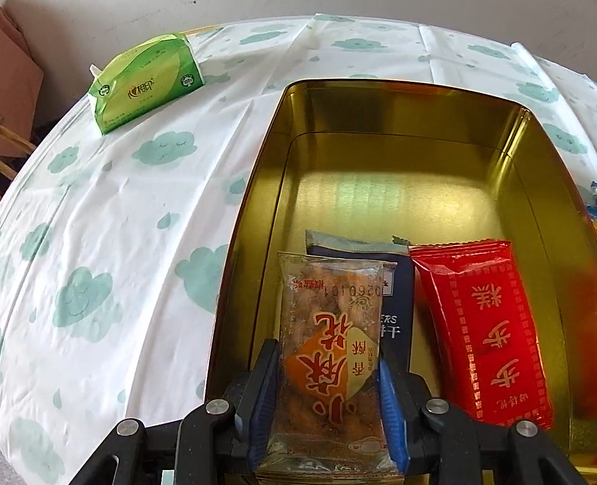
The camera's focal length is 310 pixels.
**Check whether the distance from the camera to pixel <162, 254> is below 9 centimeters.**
nope

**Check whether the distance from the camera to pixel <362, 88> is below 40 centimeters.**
yep

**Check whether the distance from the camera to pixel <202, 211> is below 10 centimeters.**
nope

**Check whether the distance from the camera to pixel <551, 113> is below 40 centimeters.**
yep

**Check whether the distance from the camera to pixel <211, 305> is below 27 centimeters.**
yep

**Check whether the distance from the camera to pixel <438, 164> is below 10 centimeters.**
nope

